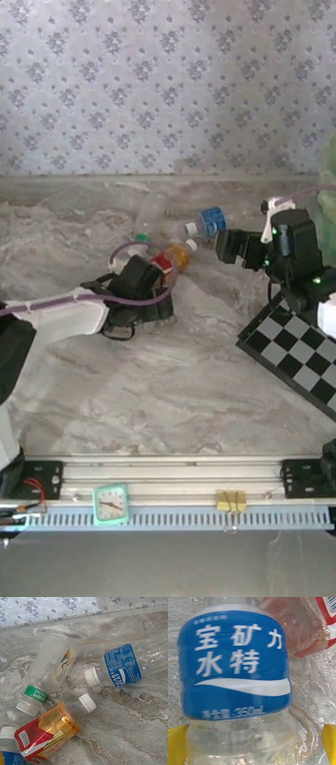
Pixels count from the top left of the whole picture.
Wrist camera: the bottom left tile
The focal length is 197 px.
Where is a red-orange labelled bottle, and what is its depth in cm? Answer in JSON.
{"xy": [50, 733], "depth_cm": 28.8}
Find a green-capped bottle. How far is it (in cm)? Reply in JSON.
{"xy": [50, 670], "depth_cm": 35.9}
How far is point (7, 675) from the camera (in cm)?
46.6
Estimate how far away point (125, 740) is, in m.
0.30
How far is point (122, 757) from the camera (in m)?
0.29
